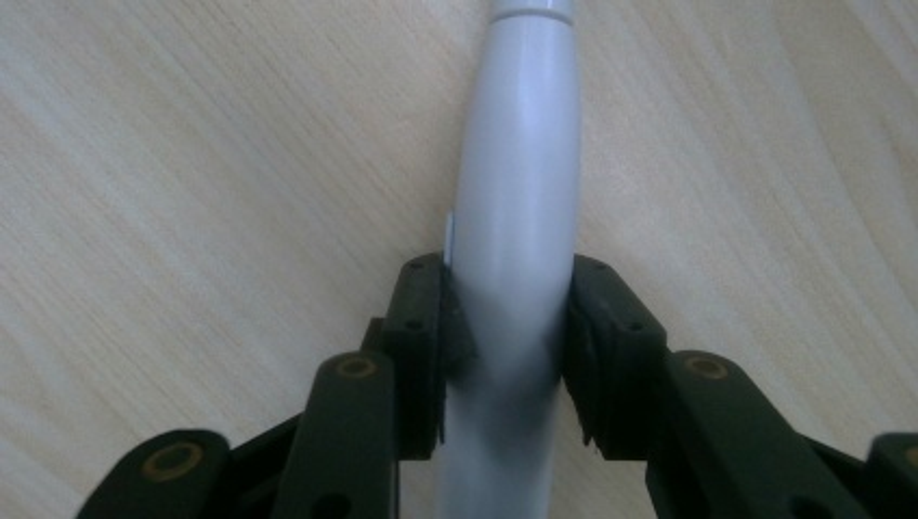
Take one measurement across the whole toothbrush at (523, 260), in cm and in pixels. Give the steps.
Actual size ≈ 2.4 cm
Edge pixels: (446, 254), (571, 264)
Apparent size = √((571 − 446)² + (264 − 254)²) = 125 px
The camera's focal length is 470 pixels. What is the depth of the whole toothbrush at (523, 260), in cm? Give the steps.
Distance = focal length × actual size ÷ apparent size = 470 × 2.4 ÷ 125 = 9.0 cm
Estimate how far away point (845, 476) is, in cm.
6.0
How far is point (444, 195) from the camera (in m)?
0.11
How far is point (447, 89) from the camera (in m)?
0.11
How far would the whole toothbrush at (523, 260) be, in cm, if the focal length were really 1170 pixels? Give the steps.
Distance = focal length × actual size ÷ apparent size = 1170 × 2.4 ÷ 125 = 22.5 cm
